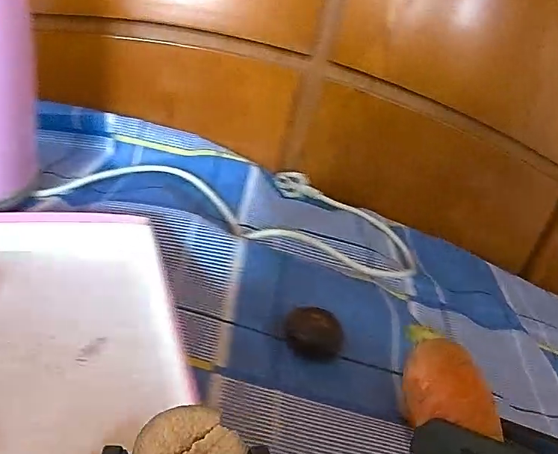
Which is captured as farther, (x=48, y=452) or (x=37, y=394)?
(x=37, y=394)

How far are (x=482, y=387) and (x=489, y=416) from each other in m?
0.01

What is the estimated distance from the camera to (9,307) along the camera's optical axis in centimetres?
25.0

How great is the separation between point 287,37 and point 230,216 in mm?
220

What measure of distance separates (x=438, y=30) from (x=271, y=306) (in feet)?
1.25

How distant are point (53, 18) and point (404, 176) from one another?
0.46m

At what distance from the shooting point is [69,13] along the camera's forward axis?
0.45m

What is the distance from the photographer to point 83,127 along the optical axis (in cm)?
48.9

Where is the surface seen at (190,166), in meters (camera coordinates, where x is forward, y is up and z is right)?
(0.508, 0.069, -0.096)

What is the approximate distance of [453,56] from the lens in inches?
19.54

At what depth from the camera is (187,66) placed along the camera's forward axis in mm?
497

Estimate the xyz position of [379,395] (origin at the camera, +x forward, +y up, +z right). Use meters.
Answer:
(0.299, -0.112, 0.073)

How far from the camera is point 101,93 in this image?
1.639ft

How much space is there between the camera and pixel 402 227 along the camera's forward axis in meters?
0.56

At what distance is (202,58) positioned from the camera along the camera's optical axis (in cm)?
49.3

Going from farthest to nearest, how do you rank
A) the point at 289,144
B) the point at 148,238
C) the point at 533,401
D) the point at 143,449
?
the point at 289,144, the point at 533,401, the point at 148,238, the point at 143,449

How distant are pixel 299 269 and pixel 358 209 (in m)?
0.18

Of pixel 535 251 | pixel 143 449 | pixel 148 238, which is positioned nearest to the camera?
pixel 143 449

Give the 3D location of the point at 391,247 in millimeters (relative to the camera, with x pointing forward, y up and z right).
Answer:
(494, -19, 123)

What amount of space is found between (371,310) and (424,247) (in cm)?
19.9

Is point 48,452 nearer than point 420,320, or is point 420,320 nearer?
point 48,452

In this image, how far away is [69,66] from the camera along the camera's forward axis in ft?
1.58

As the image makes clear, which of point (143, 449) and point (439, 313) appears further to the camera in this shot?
point (439, 313)
